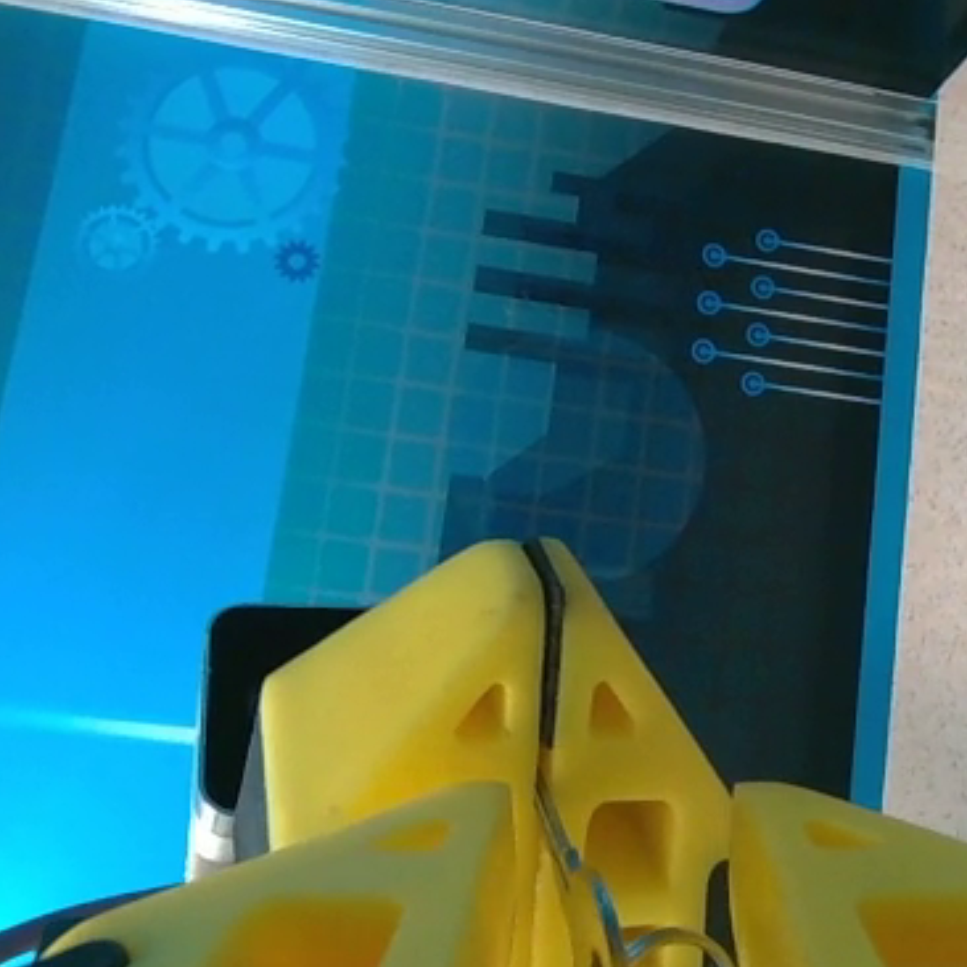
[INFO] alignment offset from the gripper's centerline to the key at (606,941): Left 0.1 inches; down 0.6 inches
